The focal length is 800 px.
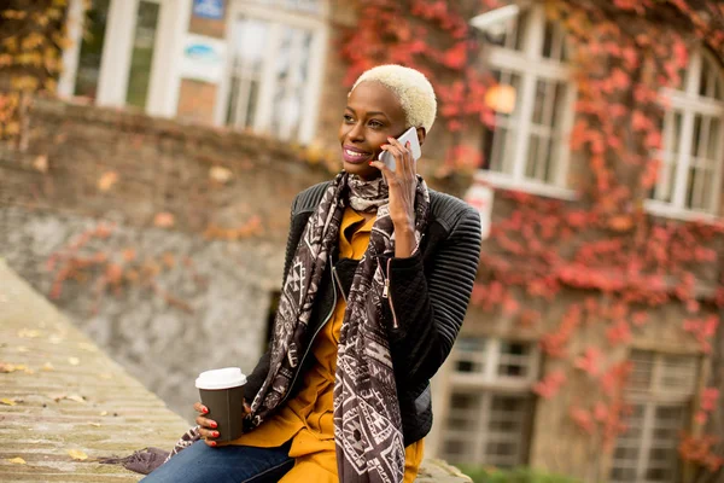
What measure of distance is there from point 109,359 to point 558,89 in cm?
777

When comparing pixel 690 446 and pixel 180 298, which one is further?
pixel 690 446

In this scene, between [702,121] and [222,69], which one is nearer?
[222,69]

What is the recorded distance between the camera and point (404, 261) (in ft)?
6.98

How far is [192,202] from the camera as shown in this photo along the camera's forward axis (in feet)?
27.5

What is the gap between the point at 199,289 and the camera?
8.49 metres

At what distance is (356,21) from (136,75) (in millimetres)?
2608

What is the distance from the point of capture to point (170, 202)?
8305 millimetres

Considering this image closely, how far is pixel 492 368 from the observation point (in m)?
10.1

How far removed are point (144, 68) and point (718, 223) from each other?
25.3 ft

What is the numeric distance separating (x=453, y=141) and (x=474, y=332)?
7.70ft

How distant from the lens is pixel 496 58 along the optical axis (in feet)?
33.7

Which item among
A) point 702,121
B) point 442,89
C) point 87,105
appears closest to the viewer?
point 87,105

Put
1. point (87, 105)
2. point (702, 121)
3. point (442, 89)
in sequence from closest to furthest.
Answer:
point (87, 105) → point (442, 89) → point (702, 121)

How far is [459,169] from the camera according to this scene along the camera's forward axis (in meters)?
8.96

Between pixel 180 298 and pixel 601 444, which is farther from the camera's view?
pixel 601 444

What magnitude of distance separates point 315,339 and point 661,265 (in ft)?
29.7

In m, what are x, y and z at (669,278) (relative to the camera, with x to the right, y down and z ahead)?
(4.04, 0.48, 10.51)

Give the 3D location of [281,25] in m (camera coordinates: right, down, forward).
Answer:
(-0.95, -2.56, 9.48)

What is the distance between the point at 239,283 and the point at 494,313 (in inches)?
125

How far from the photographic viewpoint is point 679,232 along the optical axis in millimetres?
10570

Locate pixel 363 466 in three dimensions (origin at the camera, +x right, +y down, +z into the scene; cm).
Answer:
(0, 59, 209)

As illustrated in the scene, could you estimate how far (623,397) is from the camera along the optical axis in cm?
1039
